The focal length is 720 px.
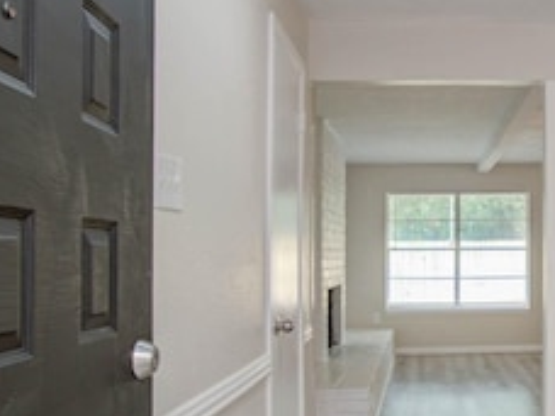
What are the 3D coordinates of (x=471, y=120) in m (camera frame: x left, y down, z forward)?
(-1.60, -0.72, 5.74)

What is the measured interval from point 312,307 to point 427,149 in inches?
156

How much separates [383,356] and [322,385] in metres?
1.78

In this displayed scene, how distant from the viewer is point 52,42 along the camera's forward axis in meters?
0.88

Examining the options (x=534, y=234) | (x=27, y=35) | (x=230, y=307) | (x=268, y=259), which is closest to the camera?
(x=27, y=35)

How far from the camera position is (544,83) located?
3443mm

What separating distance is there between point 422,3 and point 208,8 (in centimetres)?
154

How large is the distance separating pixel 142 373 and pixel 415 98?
14.0 feet

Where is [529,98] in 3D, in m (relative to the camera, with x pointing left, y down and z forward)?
(-1.61, -0.71, 4.38)

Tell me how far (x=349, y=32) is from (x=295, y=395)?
1.78m

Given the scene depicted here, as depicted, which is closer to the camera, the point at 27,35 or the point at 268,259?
the point at 27,35

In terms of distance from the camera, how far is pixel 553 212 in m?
3.31

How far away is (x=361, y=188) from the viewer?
8704 millimetres

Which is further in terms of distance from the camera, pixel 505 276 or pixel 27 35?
pixel 505 276

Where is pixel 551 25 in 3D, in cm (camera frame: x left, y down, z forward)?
(-136, -91, 340)

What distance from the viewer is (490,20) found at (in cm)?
343

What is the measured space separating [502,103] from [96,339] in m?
4.51

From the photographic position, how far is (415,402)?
564 centimetres

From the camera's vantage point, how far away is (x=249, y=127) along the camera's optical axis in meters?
2.47

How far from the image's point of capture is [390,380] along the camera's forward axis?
6647 mm

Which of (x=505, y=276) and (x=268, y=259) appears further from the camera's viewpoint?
(x=505, y=276)

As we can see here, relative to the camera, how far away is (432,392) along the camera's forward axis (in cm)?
602

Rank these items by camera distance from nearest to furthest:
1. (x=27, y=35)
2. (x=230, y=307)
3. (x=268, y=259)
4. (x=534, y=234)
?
(x=27, y=35)
(x=230, y=307)
(x=268, y=259)
(x=534, y=234)
